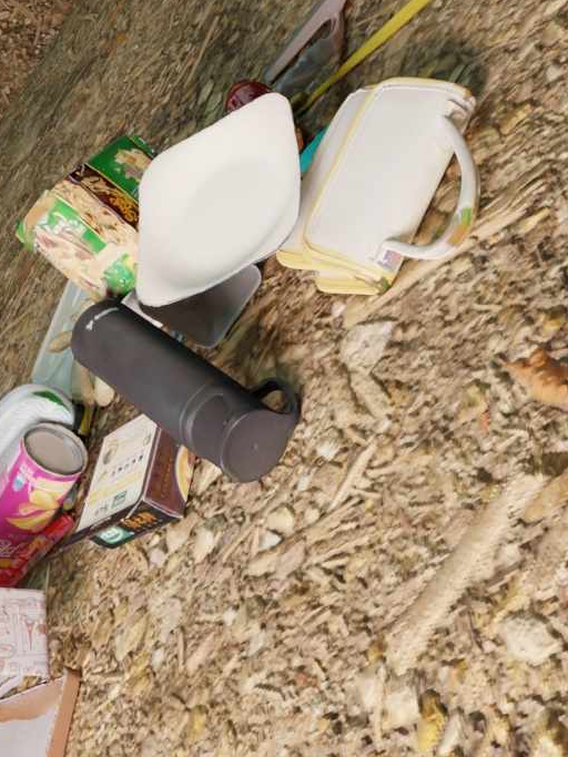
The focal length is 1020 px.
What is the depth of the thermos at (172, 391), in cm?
83.1
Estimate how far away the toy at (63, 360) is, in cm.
115.6
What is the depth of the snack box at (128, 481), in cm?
88.8
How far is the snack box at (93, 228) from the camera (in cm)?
94.4
